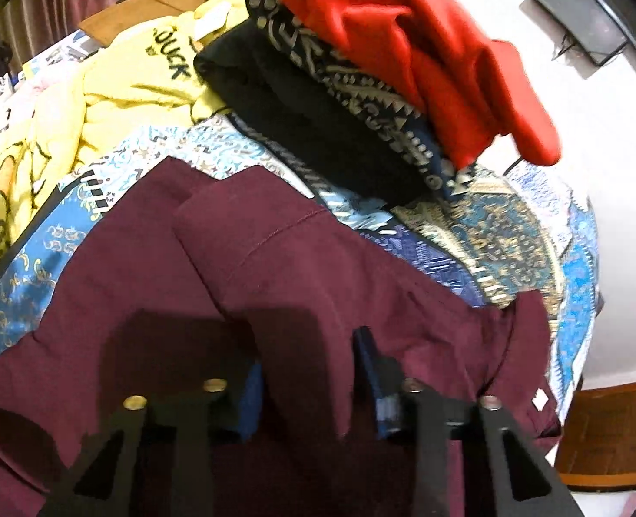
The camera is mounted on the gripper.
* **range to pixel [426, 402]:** 6.3 centimeters
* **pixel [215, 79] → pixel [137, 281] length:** 19.5 centimeters
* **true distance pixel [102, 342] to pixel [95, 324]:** 0.9 centimeters
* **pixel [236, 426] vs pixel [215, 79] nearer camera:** pixel [236, 426]
